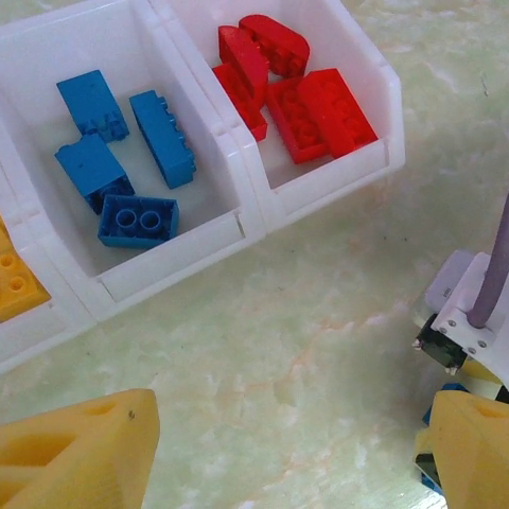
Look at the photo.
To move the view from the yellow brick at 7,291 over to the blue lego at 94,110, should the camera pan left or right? Right
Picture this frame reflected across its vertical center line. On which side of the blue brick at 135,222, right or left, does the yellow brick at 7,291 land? Right
